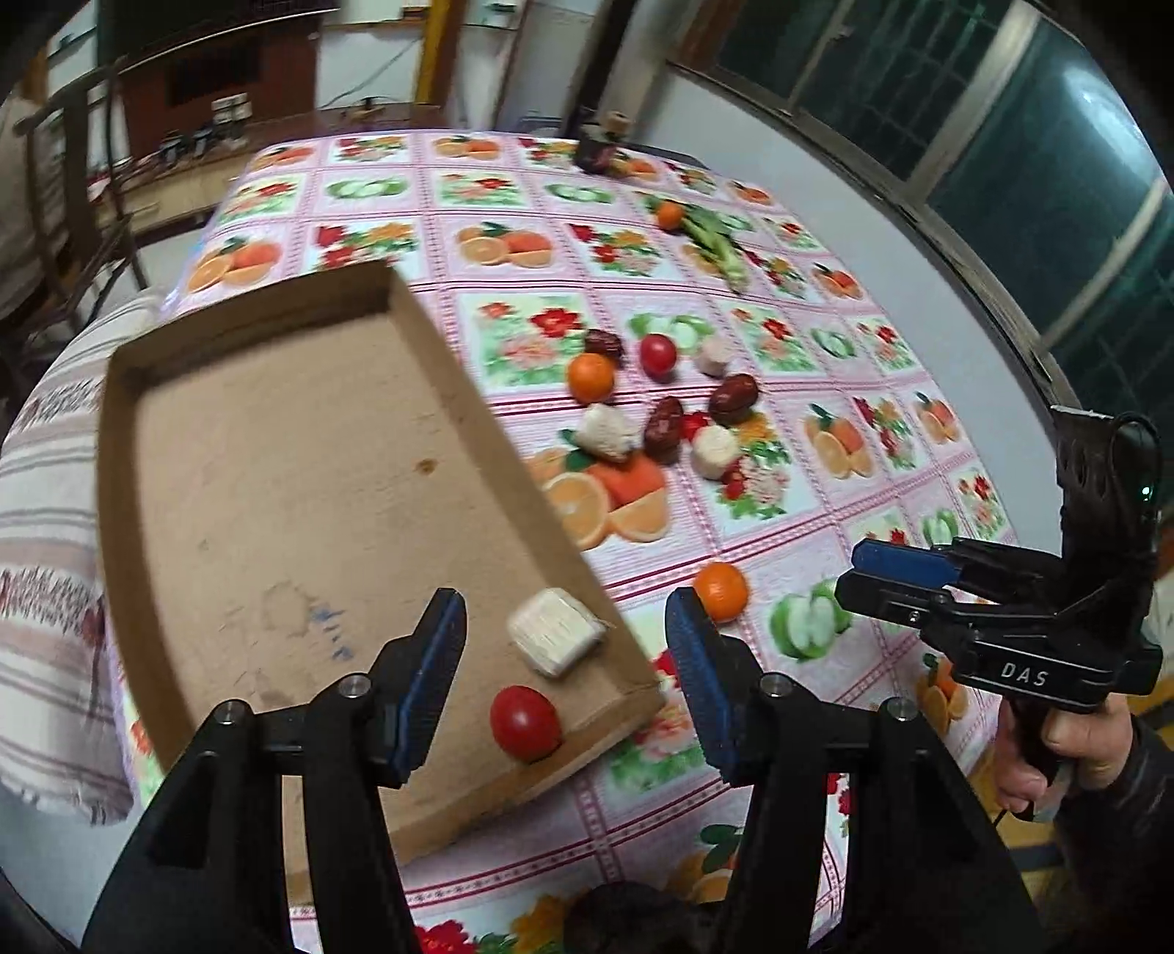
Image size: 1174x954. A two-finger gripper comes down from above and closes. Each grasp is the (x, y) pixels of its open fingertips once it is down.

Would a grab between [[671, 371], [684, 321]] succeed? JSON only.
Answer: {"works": false, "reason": "misses"}

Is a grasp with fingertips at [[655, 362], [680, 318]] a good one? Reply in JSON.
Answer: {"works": false, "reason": "misses"}

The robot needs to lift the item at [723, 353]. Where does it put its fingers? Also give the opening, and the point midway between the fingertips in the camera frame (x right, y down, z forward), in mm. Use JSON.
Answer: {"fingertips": [[679, 346], [736, 375]], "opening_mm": 53, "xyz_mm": [116, -98, 344]}

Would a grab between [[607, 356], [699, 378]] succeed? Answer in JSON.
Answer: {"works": false, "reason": "blocked"}

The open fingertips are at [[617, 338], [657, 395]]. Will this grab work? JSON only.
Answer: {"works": false, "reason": "slips"}

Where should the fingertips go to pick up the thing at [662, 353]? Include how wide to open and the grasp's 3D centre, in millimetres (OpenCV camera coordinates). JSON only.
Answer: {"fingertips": [[642, 332], [658, 396]], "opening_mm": 64, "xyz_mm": [62, -88, 322]}

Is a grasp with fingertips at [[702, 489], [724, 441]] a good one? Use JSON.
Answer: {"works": true}

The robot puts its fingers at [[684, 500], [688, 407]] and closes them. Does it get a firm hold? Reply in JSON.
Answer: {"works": false, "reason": "blocked"}

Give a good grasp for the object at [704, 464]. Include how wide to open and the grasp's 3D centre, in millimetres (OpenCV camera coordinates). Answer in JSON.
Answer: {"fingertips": [[710, 509], [713, 418]], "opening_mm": 76, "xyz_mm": [99, -14, 292]}

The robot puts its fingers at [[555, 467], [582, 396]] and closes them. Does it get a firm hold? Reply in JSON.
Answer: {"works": false, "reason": "slips"}

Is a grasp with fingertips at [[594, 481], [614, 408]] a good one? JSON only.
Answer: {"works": true}

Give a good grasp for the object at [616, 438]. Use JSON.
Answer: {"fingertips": [[558, 428], [639, 467]]}

